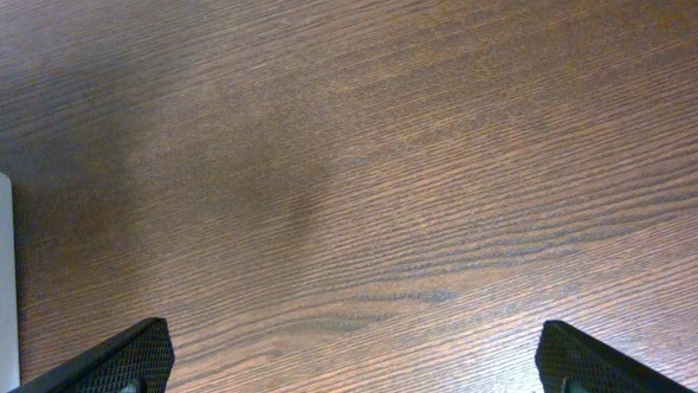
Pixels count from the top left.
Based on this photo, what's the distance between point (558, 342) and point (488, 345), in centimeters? 13.0 centimeters.
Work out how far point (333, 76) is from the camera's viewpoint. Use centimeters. 23.9 centimeters.
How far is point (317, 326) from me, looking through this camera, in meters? 0.210 meters.
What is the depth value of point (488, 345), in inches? 8.0 inches.
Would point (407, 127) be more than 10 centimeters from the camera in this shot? Yep.
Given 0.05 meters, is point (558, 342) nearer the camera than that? Nope.
